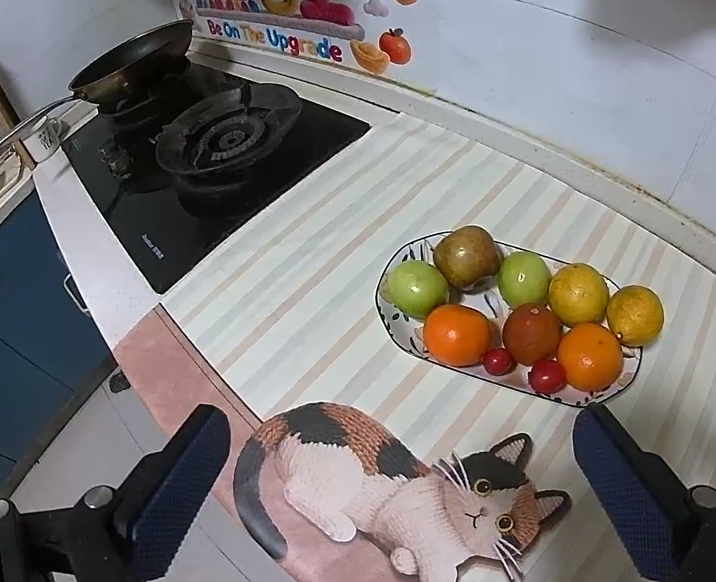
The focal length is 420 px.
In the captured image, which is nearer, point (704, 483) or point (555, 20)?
point (704, 483)

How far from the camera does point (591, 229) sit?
18.34 inches

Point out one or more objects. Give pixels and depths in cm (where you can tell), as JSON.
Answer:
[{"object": "oval patterned plate", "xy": [625, 378], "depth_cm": 33.4}, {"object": "gas stove", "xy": [218, 161]}, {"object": "frying pan", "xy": [136, 66], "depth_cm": 66.7}]

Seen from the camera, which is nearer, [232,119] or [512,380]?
[512,380]

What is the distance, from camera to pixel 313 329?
44.5 centimetres

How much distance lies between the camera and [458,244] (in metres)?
0.394

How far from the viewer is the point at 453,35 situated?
480 millimetres

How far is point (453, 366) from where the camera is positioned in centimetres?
36.5

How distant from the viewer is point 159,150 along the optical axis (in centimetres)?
60.1

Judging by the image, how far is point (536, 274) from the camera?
379 millimetres

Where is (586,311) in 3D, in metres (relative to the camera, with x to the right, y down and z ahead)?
(0.211, 0.020, 0.350)

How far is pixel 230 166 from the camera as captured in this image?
1.931ft

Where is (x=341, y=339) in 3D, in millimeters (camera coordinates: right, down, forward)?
(-18, 50, 434)

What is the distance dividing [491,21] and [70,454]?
1.724m

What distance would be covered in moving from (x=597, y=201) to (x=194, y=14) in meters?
1.055

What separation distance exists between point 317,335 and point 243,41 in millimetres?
774

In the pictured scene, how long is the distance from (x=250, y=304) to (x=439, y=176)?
29.8 cm
